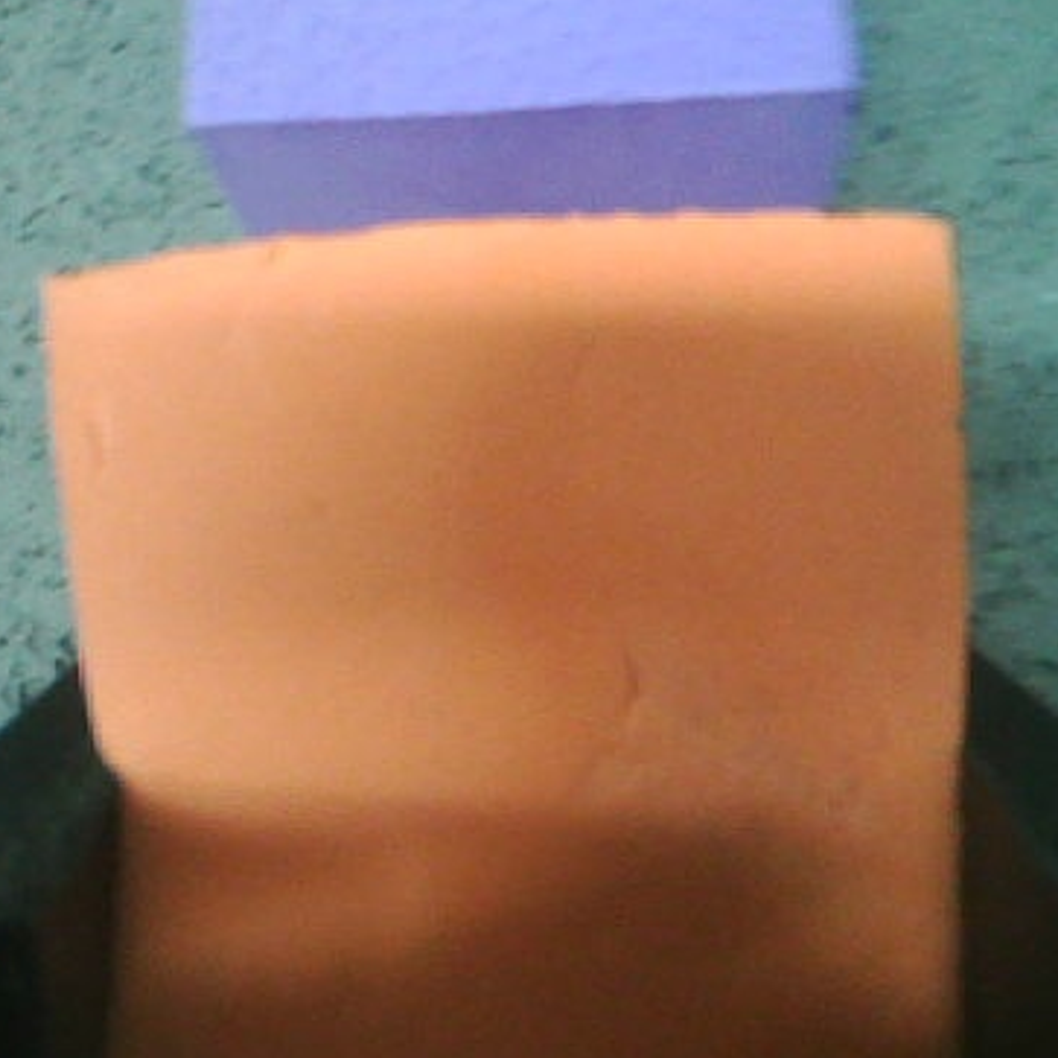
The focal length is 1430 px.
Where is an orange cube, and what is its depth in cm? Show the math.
Position in the image: (517, 593)
Edges: (82, 676), (968, 661)
Size in pixels = √((968 − 82)² + (676 − 661)²) = 886 px
Actual size ≈ 5.3 cm
Distance from the camera = focal length × actual size ÷ size in pixels = 1430 × 5.3 ÷ 886 = 8.6 cm
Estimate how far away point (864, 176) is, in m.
0.189
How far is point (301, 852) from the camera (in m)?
0.085
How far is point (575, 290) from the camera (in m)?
0.084
